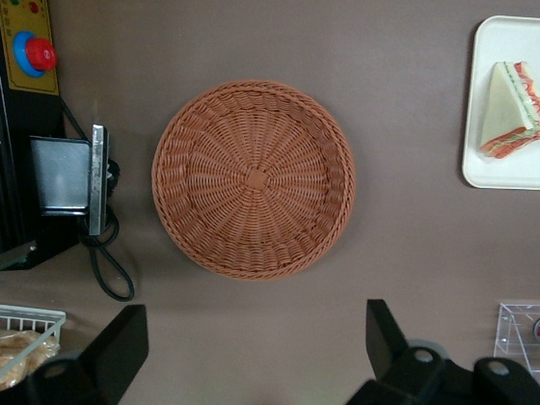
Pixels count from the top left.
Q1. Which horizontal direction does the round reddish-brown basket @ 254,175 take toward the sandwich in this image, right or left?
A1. right

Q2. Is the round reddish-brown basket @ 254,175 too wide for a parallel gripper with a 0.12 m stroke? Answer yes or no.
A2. yes

